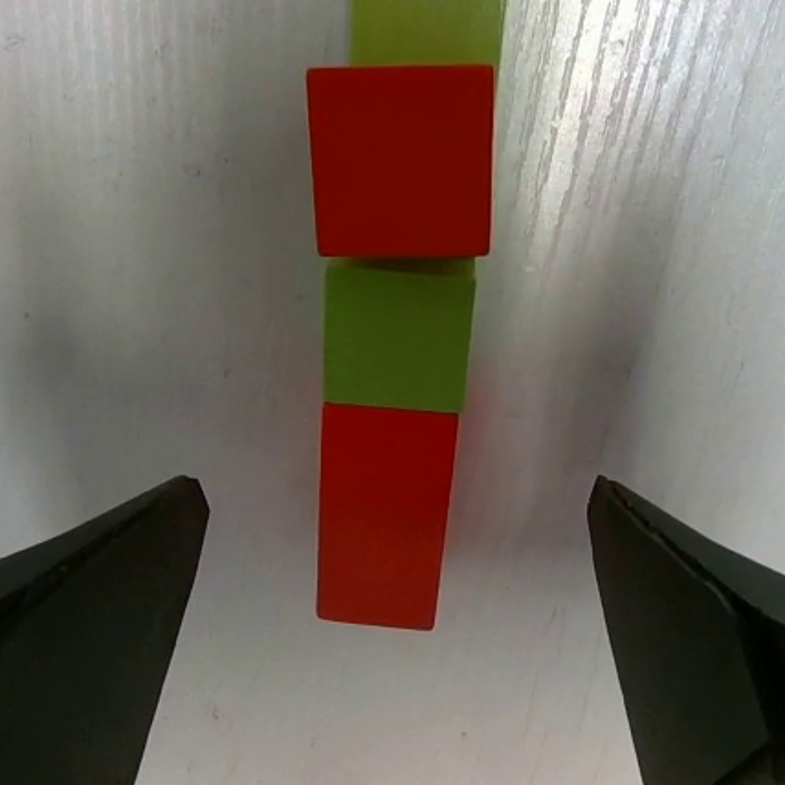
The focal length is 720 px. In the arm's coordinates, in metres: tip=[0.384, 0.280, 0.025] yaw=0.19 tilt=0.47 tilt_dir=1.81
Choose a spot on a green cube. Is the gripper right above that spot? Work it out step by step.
Green cube: pixel (398, 316)
Where the gripper would land: (395, 494)
Error right in the image ≈ 0.002 m
Error up in the image ≈ 0.042 m
Image right, in the arm's axes = (cos(yaw), sin(yaw)) = (cos(0.19), sin(0.19)) = (0.982, 0.189)
Image up, in the arm's axes = (-sin(yaw), cos(yaw)) = (-0.189, 0.982)
Move = error right × image right + error up × image up = 0.002 × (0.982, 0.189) + 0.042 × (-0.189, 0.982) = (-0.006, 0.042) m
Goal = tip + move = (0.384, 0.280) + (-0.006, 0.042) = (0.378, 0.322) m
Length of the move = √((-0.006)² + 0.042²) = 0.042 m
Lined up (within 0.02 m)? 0.042 ≥ 0.02, so no
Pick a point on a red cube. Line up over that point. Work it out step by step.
Red cube: pixel (402, 136)
Where the gripper would land: (395, 494)
Error right in the image ≈ 0.003 m
Error up in the image ≈ 0.071 m
Image right, in the arm's axes = (cos(yaw), sin(yaw)) = (cos(0.19), sin(0.19)) = (0.982, 0.189)
Image up, in the arm's axes = (-sin(yaw), cos(yaw)) = (-0.189, 0.982)
Move = error right × image right + error up × image up = 0.003 × (0.982, 0.189) + 0.071 × (-0.189, 0.982) = (-0.010, 0.070) m
Goal = tip + move = (0.384, 0.280) + (-0.010, 0.070) = (0.374, 0.350) m
Length of the move = √((-0.010)² + 0.070²) = 0.071 m
Lined up already (within 0.02 m)? 0.071 ≥ 0.02, so no
